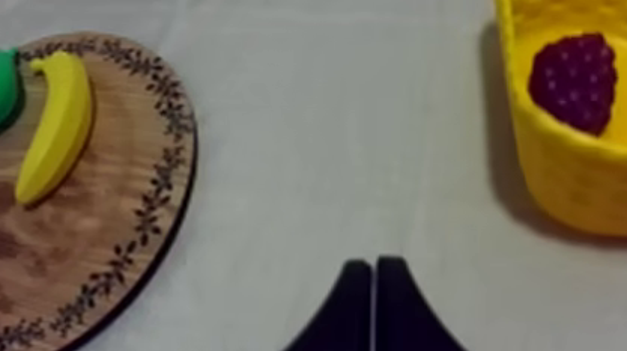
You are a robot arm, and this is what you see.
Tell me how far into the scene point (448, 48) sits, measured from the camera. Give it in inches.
16.8 in from the camera.
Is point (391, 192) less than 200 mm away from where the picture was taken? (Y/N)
N.
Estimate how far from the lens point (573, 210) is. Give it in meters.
Depth: 0.296 m.
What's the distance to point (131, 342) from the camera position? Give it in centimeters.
Somewhere near 31.9 cm.
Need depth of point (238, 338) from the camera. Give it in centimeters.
About 31.5 cm.
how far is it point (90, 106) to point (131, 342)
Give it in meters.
0.186 m
